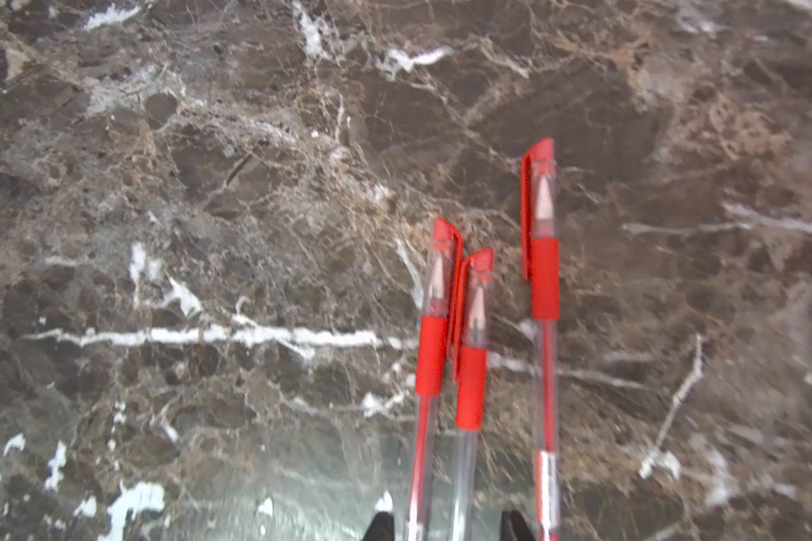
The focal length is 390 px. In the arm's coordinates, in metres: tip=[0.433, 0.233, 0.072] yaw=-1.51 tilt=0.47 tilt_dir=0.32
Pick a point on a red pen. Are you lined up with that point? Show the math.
Red pen: at (446, 253)
Going straight down, the gripper lands at: (458, 418)
Error right in the image ~ -0.005 m
Error up in the image ~ 0.060 m
Image right, in the arm's axes = (cos(yaw), sin(yaw)) = (cos(-1.51), sin(-1.51)) = (0.061, -0.998)
Image up, in the arm's axes = (-sin(yaw), cos(yaw)) = (0.998, 0.061)
Move = error right * image right + error up * image up = -0.005 * (0.061, -0.998) + 0.060 * (0.998, 0.061) = (0.060, 0.009) m
New position = tip + move = (0.433, 0.233) + (0.060, 0.009) = (0.493, 0.242) m
Length of the move = sqrt(0.060**2 + 0.009**2) = 0.061 m
Lined up (within 0.02 m)? 0.061 >= 0.02, so no
